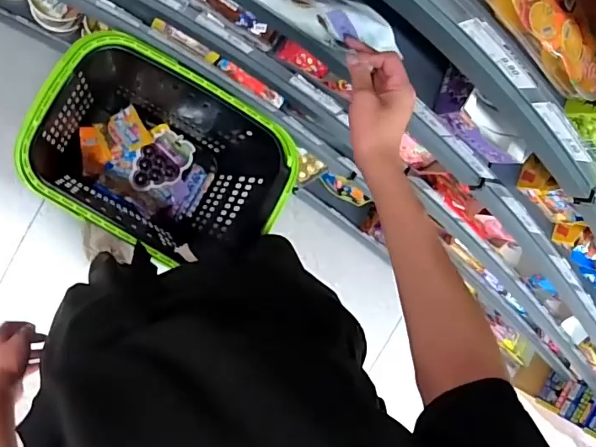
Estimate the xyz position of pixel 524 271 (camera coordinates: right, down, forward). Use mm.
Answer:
(530, 85, 1113)

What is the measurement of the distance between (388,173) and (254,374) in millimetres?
249

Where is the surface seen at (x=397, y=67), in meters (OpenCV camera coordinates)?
(0.113, -0.164, 0.530)

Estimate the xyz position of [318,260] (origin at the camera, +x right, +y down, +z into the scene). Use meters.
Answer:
(0.065, 0.112, 1.622)

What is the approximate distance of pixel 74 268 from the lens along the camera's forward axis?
4.265ft

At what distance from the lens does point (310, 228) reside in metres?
1.61

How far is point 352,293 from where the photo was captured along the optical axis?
67.21 inches

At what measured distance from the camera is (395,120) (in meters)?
0.52

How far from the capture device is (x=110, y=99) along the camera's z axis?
1.34 meters

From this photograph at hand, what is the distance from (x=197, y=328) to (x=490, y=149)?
0.57 m

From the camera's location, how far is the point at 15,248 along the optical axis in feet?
4.04

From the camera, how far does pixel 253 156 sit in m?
1.43

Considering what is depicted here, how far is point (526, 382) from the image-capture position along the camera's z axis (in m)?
2.06

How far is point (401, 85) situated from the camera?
52.4 cm
